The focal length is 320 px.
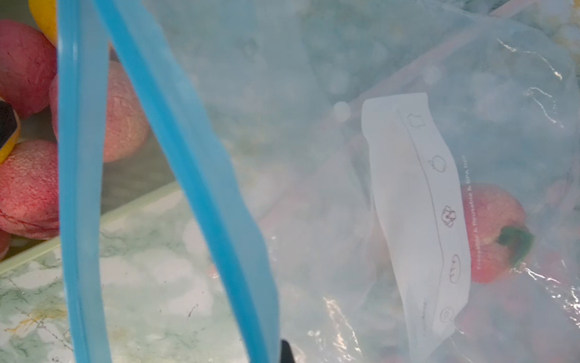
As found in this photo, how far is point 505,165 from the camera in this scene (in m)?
0.309

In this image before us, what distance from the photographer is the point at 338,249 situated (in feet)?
0.918

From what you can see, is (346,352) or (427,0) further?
(427,0)

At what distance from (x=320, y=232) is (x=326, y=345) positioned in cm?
8.8

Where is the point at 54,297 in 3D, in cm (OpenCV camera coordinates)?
(-18.7, 8.5, 23.7)

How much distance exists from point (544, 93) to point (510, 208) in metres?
0.105

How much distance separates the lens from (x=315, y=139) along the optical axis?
28.0 cm

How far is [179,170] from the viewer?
6.3cm

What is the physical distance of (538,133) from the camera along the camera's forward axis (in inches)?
12.45

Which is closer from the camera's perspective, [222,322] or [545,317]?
[222,322]

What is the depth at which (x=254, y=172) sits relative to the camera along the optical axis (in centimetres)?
27.0

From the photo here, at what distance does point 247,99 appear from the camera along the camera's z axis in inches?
10.68

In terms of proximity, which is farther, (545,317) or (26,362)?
(545,317)

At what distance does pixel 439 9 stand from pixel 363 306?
25.6 centimetres

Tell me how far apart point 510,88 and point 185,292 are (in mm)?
334

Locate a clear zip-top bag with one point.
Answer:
(378,46)

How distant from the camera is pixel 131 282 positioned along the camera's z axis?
0.821 feet

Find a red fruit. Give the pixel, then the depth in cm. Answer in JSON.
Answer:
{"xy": [491, 231], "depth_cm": 30.2}

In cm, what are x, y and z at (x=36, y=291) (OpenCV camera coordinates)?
(-20.1, 8.1, 23.5)
